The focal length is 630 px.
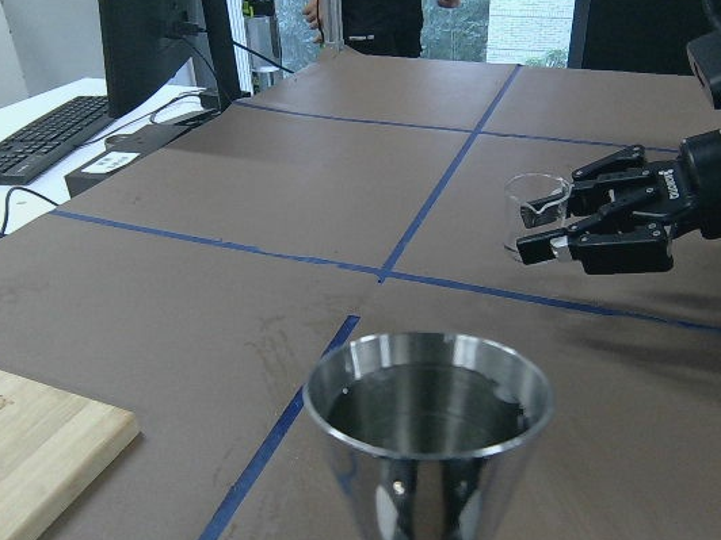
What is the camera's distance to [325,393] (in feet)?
0.631

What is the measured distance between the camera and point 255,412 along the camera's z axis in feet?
1.417

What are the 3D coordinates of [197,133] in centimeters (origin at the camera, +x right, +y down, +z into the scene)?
(-23.7, -19.9, 91.9)

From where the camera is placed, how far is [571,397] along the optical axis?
1.421 ft

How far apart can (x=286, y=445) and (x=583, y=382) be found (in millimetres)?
212

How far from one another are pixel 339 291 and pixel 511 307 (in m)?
0.149

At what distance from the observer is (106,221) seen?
0.685m

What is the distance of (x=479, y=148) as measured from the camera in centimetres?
84.0

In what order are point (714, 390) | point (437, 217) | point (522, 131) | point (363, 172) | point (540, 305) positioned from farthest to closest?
1. point (522, 131)
2. point (363, 172)
3. point (437, 217)
4. point (540, 305)
5. point (714, 390)

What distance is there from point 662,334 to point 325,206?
0.370 m

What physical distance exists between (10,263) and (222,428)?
0.332 m

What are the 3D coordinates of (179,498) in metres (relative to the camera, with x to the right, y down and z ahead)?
(-0.106, 0.134, 0.373)

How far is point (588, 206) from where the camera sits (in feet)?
1.607

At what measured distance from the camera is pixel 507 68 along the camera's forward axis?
47.25 inches

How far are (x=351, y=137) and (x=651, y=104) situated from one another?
0.482m

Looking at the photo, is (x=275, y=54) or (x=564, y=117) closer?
(x=564, y=117)

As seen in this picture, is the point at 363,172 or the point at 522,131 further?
the point at 522,131

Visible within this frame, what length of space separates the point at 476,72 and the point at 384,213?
605mm

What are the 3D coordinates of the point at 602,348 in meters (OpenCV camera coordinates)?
(0.184, 0.060, 0.476)

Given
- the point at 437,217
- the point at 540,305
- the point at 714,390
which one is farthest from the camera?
the point at 437,217

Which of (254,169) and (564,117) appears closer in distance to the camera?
(254,169)

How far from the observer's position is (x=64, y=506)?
1.201 ft

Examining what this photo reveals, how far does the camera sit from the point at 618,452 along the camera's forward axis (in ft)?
1.278
